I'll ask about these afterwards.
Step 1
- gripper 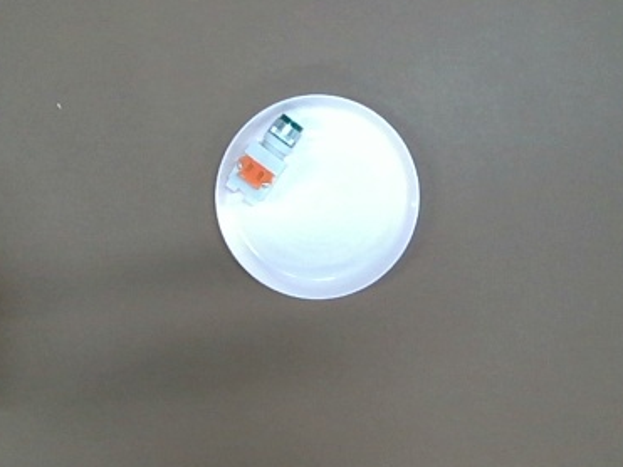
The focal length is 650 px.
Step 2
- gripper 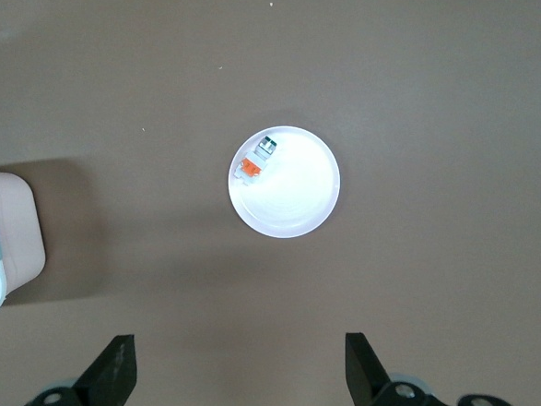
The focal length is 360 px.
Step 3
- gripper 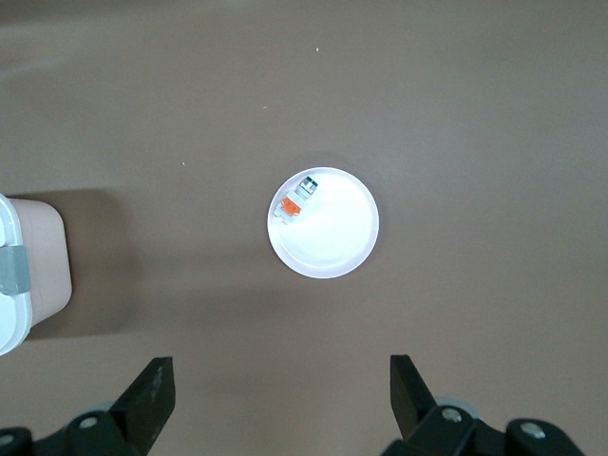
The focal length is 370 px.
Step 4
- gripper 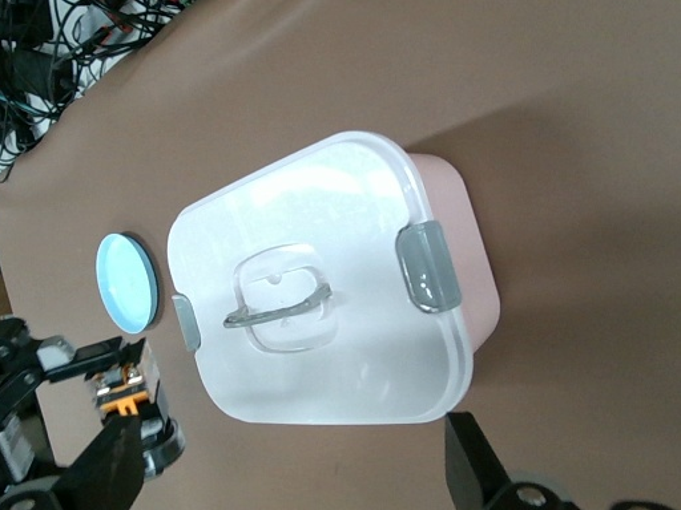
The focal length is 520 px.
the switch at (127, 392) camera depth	26.1 cm
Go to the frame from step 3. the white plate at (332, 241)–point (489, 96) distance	35.7 cm
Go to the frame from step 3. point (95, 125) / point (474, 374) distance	78.6 cm
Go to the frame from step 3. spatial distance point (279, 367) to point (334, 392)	10.8 cm
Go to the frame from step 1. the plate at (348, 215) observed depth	60.3 cm
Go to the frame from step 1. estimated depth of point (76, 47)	60.4 cm
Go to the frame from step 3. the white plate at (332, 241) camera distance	62.6 cm
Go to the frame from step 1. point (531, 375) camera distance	61.3 cm
